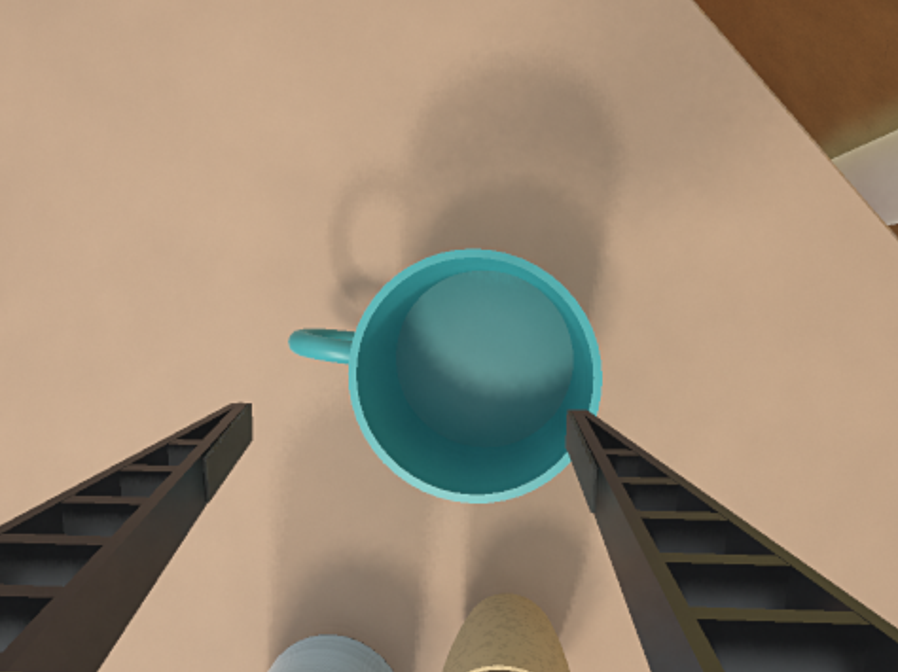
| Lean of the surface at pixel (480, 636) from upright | 3° |
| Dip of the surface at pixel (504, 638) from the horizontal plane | 88° |
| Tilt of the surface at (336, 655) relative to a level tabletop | 90° |
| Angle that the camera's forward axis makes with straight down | 7° |
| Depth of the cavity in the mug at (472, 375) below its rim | 7 cm |
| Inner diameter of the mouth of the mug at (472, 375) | 9 cm |
